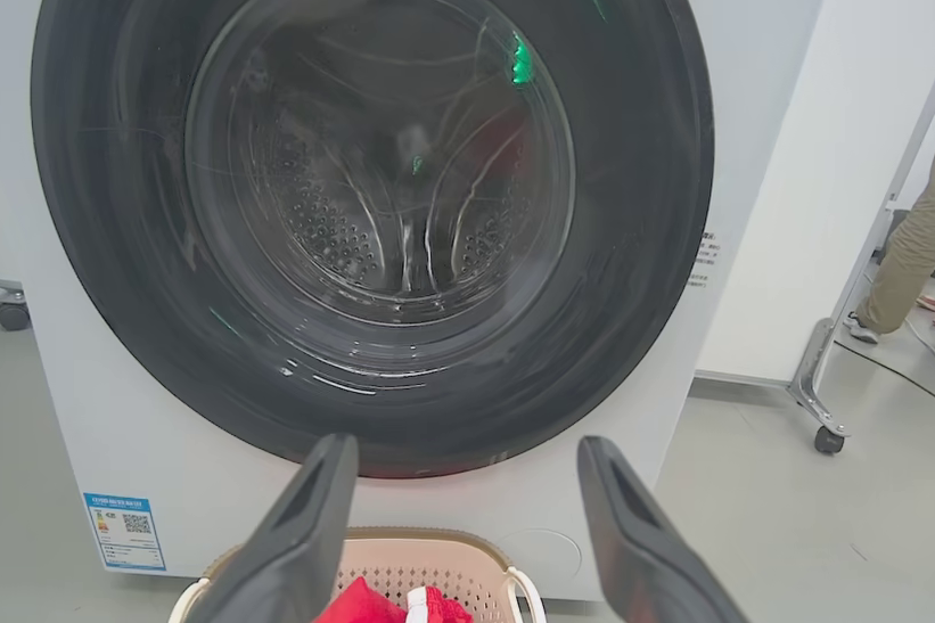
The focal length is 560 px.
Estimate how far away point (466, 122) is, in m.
0.41
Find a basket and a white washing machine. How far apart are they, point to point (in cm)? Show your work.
Basket: pixel (408, 559), depth ≈ 53.8 cm
White washing machine: pixel (362, 186), depth ≈ 44.2 cm
Difference across the image ≈ 32.8 cm
Depth difference = 53.8 − 44.2 = 9.6 cm
Distance = √(difference across the image² + depth difference²) = √(32.8² + 9.6²) = 34.2 cm
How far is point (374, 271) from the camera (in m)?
0.47
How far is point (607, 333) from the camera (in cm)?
42.4
